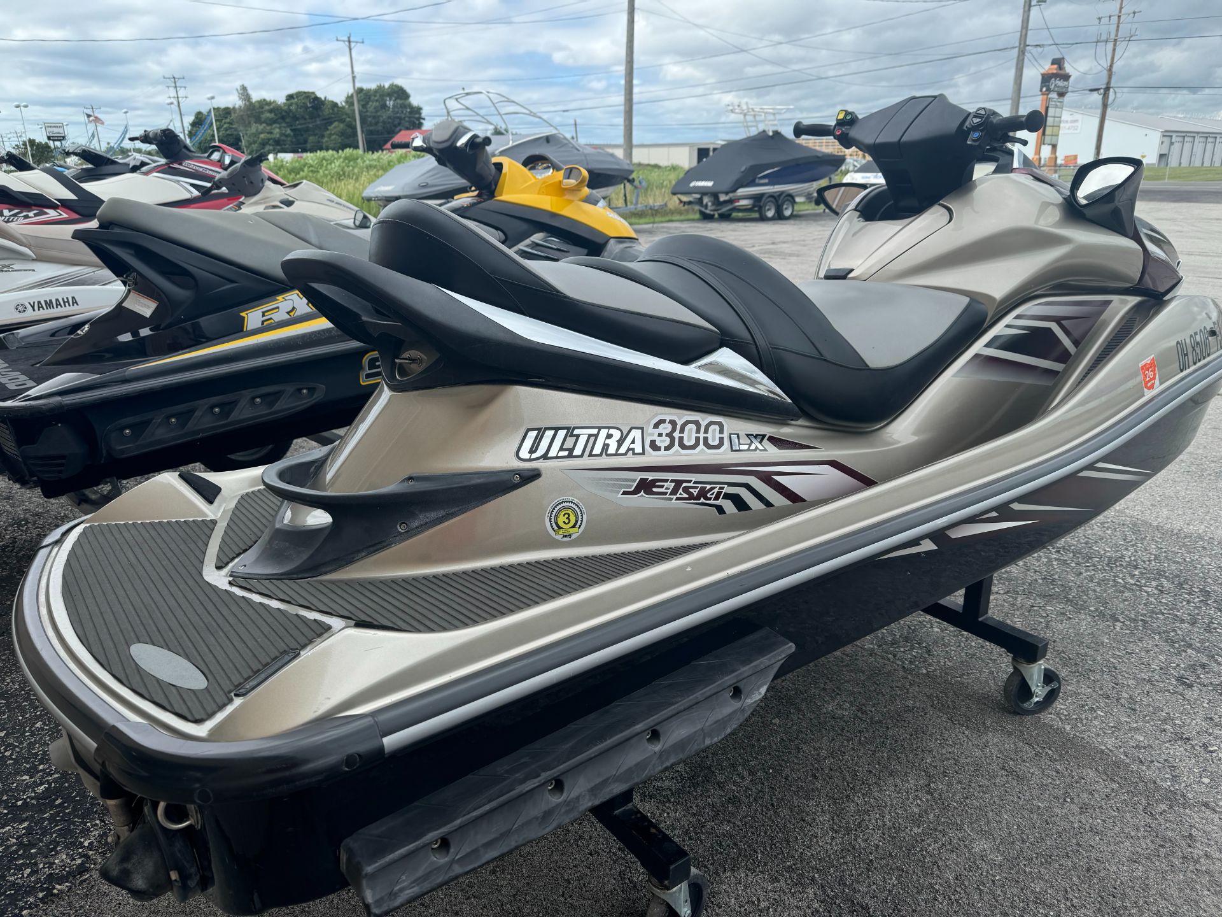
Is the black traction mat located at (459, 588) nearer to the camera than the black mirror housing located at (1111, 199), or the other way round? black traction mat
